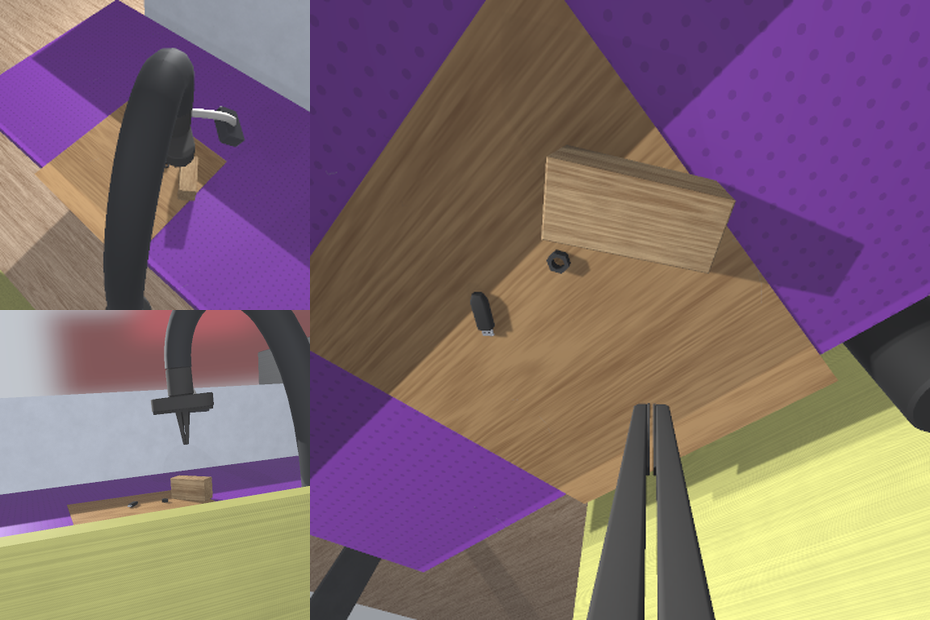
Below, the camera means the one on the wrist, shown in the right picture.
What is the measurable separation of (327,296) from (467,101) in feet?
0.58

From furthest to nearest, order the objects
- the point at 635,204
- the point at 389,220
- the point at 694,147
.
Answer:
the point at 389,220 > the point at 694,147 > the point at 635,204

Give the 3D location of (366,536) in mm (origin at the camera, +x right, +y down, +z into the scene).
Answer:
(-328, 296, 451)

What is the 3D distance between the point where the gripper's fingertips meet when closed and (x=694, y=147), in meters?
0.15

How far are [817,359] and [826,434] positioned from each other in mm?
340

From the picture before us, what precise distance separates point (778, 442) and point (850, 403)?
5.23 inches

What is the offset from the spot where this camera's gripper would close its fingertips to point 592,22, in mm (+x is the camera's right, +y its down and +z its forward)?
(-23, -168, 48)

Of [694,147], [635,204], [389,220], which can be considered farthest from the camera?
[389,220]

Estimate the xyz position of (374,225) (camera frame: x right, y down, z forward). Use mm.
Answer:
(-152, -53, 215)

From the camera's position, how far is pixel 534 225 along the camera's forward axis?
0.21m

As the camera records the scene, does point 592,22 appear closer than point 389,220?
Yes

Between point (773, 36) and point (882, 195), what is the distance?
11.1 cm

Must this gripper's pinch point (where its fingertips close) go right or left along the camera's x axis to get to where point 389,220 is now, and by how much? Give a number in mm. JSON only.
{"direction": "left", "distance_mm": 152}

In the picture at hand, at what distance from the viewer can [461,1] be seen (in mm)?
156

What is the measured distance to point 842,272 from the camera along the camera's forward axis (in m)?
0.21

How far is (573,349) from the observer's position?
260 millimetres

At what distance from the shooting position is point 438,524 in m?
0.43

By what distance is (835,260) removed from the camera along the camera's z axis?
210mm

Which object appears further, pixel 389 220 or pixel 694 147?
pixel 389 220

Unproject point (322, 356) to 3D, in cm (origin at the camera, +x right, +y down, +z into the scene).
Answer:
(-23.5, 3.7, 27.8)

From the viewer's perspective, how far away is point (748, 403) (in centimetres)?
28.4

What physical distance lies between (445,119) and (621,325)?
0.528 feet

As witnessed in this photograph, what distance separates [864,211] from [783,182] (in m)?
0.06

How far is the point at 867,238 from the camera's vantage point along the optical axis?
0.660 ft

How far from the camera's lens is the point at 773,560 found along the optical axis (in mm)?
448
